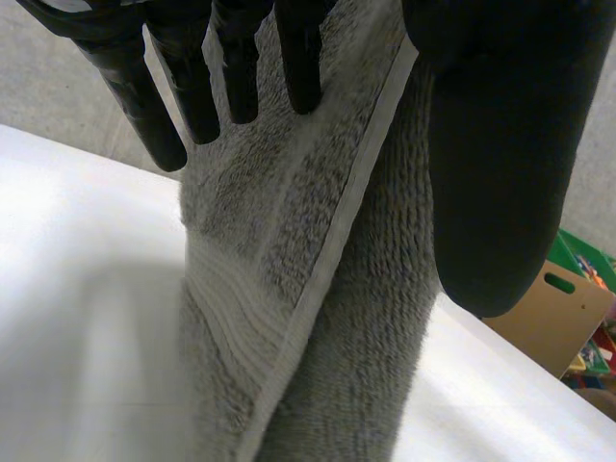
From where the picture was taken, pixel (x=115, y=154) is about 63 cm away.
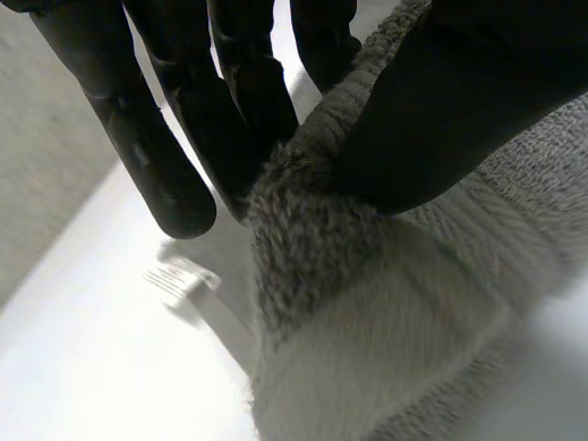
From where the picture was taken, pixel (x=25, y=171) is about 62 cm away.
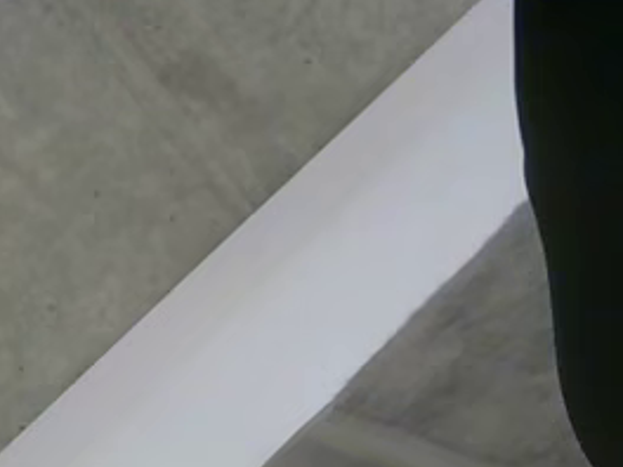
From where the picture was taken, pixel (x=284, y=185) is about 70 cm away.
